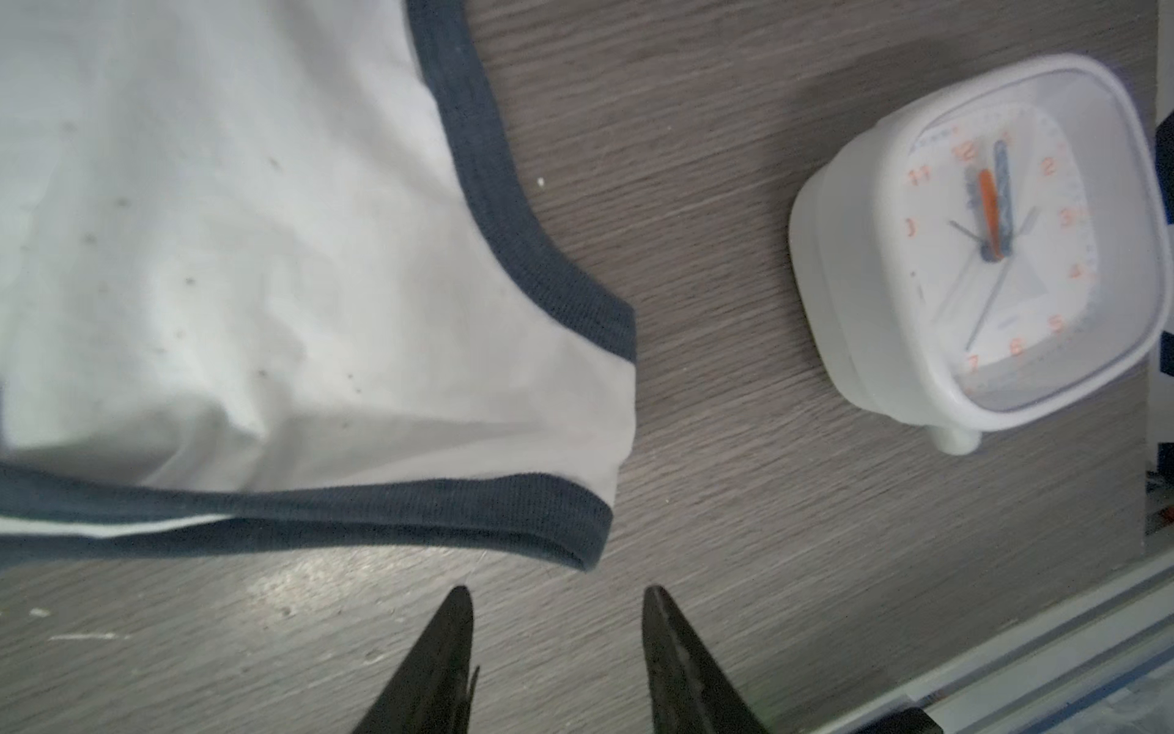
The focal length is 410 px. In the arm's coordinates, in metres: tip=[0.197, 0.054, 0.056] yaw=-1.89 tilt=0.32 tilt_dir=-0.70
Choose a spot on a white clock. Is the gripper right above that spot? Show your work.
White clock: at (980, 248)
Spot straight below the gripper: (545, 505)
Error right in the picture ≈ 0.125 m
Error up in the picture ≈ 0.078 m
Picture right, in the arm's axes = (cos(yaw), sin(yaw)) = (cos(-1.89), sin(-1.89)) = (-0.314, -0.949)
Picture up, in the arm's axes = (-sin(yaw), cos(yaw)) = (0.949, -0.314)
Move = error right * picture right + error up * picture up = 0.125 * (-0.314, -0.949) + 0.078 * (0.949, -0.314) = (0.035, -0.143) m
New position = tip + move = (0.197, 0.054) + (0.035, -0.143) = (0.232, -0.089) m
Length of the move = sqrt(0.035^2 + (-0.143)^2) = 0.147 m
Lined up (within 0.02 m)? 0.147 >= 0.02, so no
